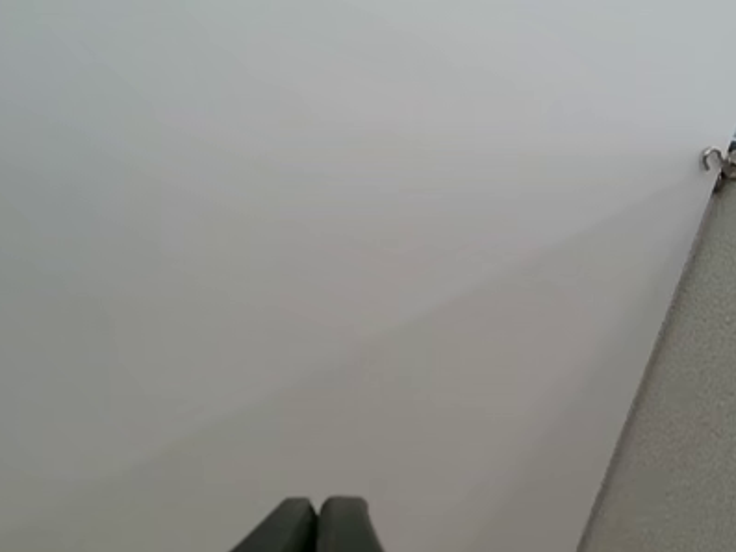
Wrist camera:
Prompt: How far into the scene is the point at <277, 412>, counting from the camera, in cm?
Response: Approximately 48.4 centimeters.

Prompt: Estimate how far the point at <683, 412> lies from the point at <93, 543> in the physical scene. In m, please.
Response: Approximately 0.427 meters.

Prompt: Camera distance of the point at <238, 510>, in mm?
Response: Approximately 502 millimeters.

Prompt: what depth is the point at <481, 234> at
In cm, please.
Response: Approximately 47.9 centimeters.

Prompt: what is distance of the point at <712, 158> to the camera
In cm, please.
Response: Approximately 50.3 centimeters.

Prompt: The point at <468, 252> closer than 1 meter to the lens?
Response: Yes.

